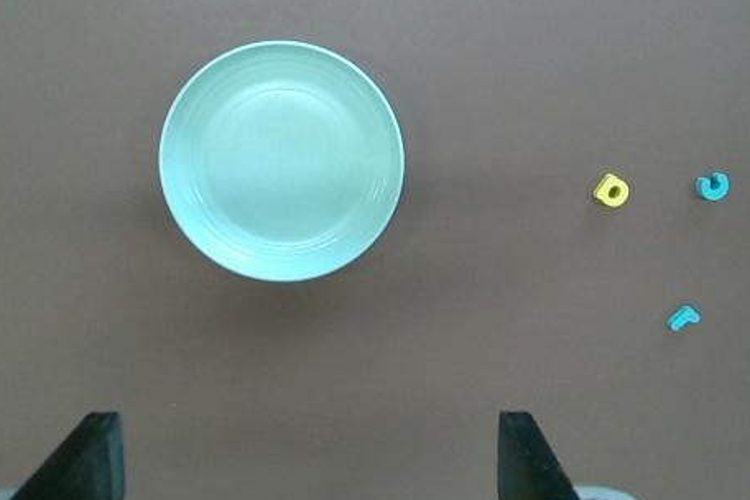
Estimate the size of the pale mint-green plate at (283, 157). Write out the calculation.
Actual span ~ 19.6 cm
Opposite edges: (160, 161), (403, 161)
Span in the image = 403 - 160 = 243 px
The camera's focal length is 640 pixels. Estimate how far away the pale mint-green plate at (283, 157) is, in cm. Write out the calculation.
Distance from the camera = focal length * actual span / span in the image = 640 * 19.6 / 243 = 51.6 cm
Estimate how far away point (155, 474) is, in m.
0.586
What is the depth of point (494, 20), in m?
0.528
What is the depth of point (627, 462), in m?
0.604
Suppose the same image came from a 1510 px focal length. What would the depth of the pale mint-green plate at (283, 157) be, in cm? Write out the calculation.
Distance from the camera = focal length * actual span / span in the image = 1510 * 19.6 / 243 = 121.8 cm
